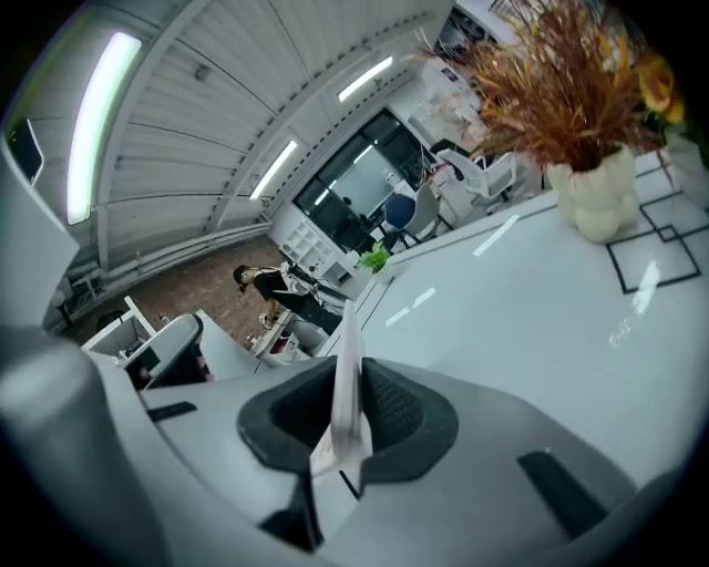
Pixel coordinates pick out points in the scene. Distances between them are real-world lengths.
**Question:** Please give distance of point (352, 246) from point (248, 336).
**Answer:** 203.0 centimetres

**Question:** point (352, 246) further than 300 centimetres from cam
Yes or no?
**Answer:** no

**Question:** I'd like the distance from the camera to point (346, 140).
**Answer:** 336.0 centimetres

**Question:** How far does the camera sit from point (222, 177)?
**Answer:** 187.3 centimetres

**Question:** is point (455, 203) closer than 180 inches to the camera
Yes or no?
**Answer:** yes

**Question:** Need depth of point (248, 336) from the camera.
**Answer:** 214.1 centimetres

